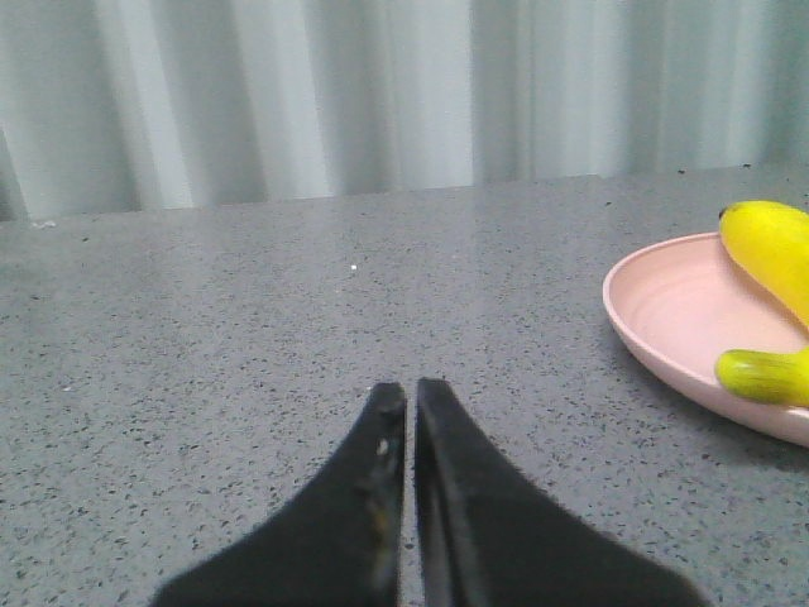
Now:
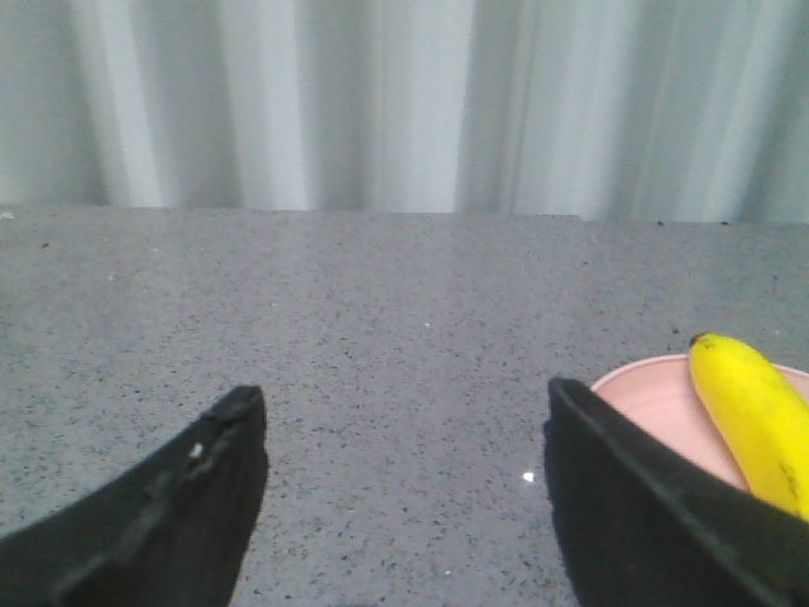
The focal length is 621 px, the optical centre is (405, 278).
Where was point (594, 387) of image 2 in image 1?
[625, 261]
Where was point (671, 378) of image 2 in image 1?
[705, 256]
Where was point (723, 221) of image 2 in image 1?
[745, 164]
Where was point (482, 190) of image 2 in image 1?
[498, 158]
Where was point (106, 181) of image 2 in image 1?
[140, 191]
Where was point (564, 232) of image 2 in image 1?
[585, 187]
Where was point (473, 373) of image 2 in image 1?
[503, 286]
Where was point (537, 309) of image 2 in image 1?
[564, 238]
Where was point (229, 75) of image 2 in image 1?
[248, 74]
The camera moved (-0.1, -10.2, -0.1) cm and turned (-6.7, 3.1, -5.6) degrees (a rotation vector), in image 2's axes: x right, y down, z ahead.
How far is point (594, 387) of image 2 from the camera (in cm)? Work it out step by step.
Match in image 1: (625, 261)
Lens distortion: small
Without the rotation = (625, 261) rotated by (6.7, -3.1, 5.6) degrees = (594, 209)
Disparity in y = 209 − 387 = -178 px
Pixels from centre = 209 − 278 = -69 px
Depth = (focal length × move down − pixels from centre × move ahead) / disparity = (621 × (-10.2) − (-69) × (-0.1)) / (-178) = (-6334.2 − 6.9) / (-178) = -6341.1 / (-178) = 35.6 cm
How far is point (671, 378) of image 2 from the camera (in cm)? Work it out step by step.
Match in image 1: (705, 256)
Lens distortion: small
Without the rotation = (705, 256) rotated by (6.7, -3.1, 5.6) degrees = (671, 212)
Disparity in y = 212 − 378 = -166 px
Pixels from centre = 212 − 278 = -66 px
Depth = (focal length × move down − pixels from centre × move ahead) / disparity = (621 × (-10.2) − (-66) × (-0.1)) / (-166) = (-6334.2 − 6.6) / (-166) = -6340.8 / (-166) = 38.2 cm
